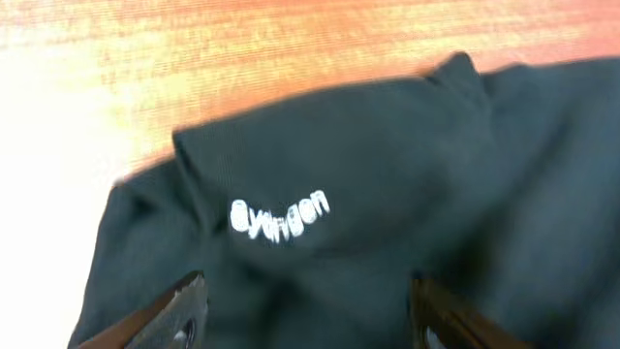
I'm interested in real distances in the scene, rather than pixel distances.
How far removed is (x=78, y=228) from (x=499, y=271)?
20.6 centimetres

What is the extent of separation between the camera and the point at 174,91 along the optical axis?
0.154m

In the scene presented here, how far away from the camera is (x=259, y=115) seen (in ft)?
0.500

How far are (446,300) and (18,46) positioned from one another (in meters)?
0.201

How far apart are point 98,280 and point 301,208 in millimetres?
90

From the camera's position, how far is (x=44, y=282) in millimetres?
124

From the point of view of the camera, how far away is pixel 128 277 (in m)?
0.129

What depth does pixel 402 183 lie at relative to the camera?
0.549ft

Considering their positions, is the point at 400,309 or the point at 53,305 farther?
the point at 400,309

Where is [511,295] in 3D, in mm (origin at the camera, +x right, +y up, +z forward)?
(108, -65, 168)

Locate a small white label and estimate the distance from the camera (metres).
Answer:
(281, 222), 0.146 metres

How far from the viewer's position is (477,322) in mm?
64

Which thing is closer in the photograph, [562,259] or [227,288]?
[227,288]

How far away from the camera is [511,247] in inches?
6.85

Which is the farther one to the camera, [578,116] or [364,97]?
[578,116]

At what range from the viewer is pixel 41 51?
0.474 ft

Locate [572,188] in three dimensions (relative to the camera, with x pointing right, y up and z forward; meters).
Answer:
(0.161, -0.008, 0.192)

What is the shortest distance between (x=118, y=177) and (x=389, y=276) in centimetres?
13.6
